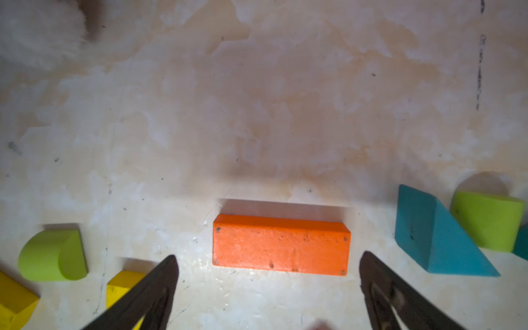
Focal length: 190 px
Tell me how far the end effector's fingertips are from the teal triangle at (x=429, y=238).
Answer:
9.6 cm
